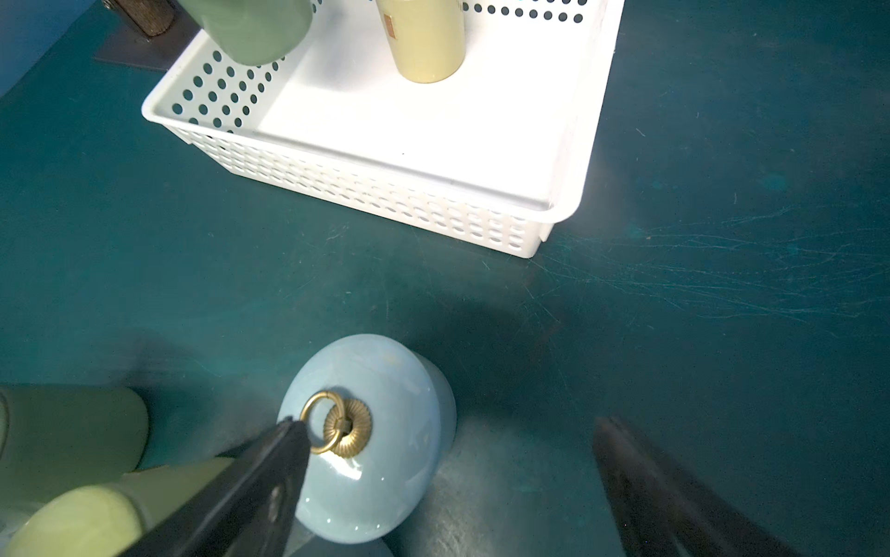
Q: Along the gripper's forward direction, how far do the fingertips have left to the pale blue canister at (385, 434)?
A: 3.3 centimetres
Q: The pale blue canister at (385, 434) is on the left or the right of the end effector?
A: left
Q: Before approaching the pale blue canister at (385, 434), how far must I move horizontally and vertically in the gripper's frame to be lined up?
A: 2.7 centimetres to the left; 4.0 centimetres down
